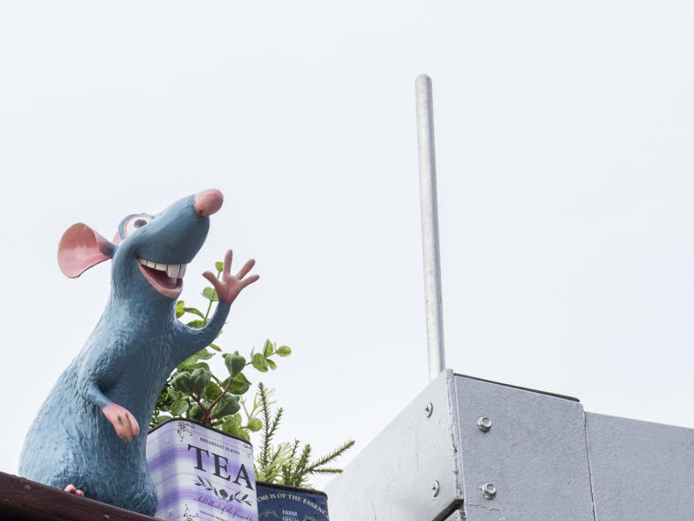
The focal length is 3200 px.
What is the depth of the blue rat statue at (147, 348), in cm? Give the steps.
Endpoints: (208, 189), (112, 506)
Real size ≈ 39.1 cm
Apparent size = √((208 − 112)² + (506 − 189)²) = 331 px
Distance = focal length × real size ÷ apparent size = 3200 × 39.1 ÷ 331 = 378.0 cm
